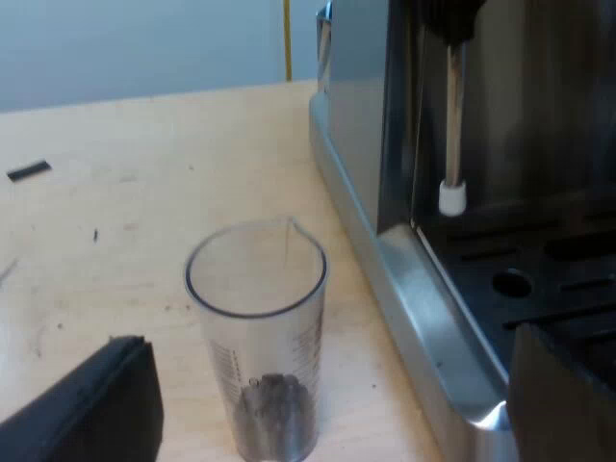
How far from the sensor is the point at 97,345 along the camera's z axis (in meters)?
0.334

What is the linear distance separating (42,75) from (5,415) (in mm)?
804

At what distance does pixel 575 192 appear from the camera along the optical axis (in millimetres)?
341

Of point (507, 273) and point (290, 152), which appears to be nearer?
point (507, 273)

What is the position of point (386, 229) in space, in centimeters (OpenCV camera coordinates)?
(3.9, -0.9, 32.2)

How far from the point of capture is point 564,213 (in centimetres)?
32.8

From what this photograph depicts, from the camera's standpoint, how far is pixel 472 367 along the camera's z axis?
250 millimetres

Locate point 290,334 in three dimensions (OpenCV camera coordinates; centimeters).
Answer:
(-0.9, 3.2, 20.8)

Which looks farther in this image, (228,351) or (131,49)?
(131,49)

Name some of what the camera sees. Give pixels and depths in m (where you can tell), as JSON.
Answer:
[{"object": "espresso machine", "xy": [360, 115], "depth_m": 0.323}, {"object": "clear measuring glass", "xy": [255, 336]}, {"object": "steam wand", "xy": [452, 125], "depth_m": 0.265}, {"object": "wooden table", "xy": [115, 221], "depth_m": 0.420}]

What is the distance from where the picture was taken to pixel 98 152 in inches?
19.34

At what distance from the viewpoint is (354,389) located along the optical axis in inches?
12.11

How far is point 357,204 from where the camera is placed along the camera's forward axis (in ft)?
1.137

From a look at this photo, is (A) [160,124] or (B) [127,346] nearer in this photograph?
(B) [127,346]

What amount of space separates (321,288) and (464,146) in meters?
0.133

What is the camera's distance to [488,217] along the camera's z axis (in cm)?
32.5

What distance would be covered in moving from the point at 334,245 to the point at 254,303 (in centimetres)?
15.2

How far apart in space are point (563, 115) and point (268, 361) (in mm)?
205
